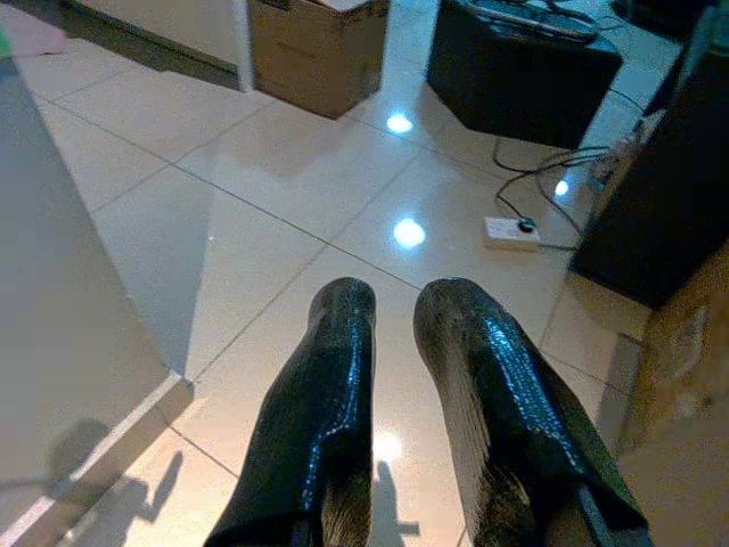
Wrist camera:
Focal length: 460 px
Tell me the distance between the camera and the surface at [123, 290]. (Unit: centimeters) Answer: 59.6 centimeters
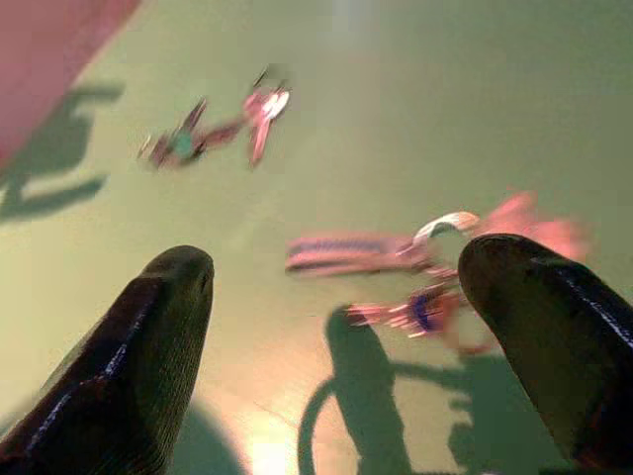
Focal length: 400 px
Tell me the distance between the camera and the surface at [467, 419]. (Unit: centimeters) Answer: 13.8 centimeters
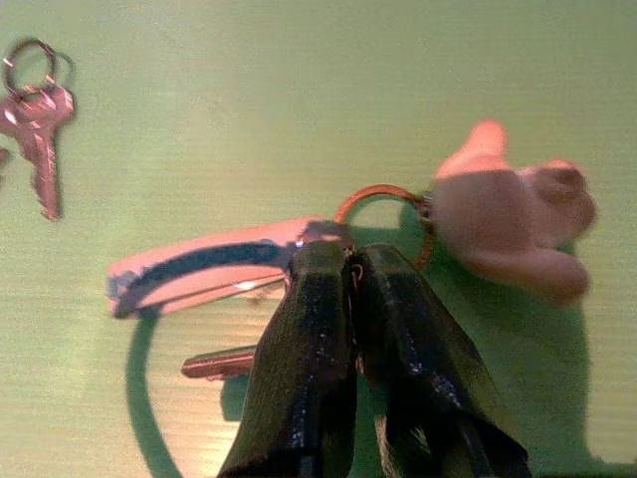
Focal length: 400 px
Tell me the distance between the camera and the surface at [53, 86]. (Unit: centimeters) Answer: 14.5 centimeters
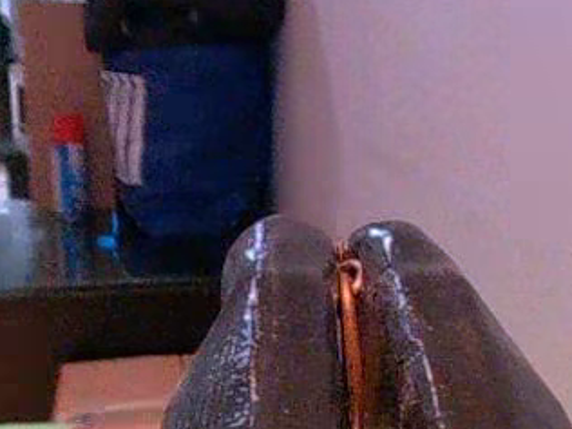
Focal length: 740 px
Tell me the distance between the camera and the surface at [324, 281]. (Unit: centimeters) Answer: 7.9 centimeters
